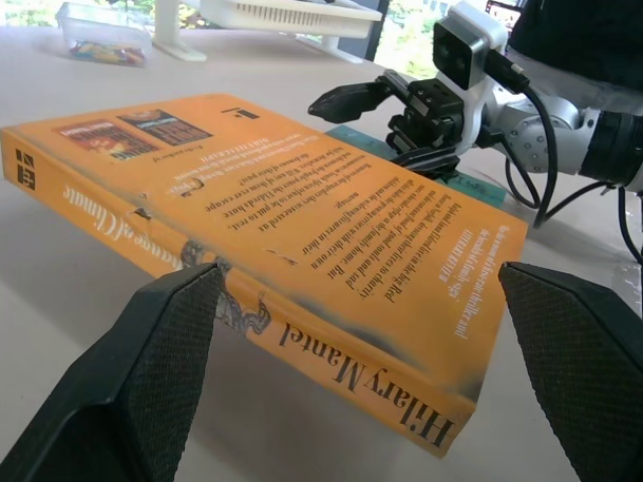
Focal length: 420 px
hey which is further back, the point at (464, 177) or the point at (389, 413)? The point at (464, 177).
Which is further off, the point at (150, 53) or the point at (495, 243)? The point at (150, 53).
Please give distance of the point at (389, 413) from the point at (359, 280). 48 mm.
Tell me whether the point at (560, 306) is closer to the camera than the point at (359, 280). Yes.
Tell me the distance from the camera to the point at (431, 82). 333 mm.
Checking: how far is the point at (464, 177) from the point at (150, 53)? 433 mm.
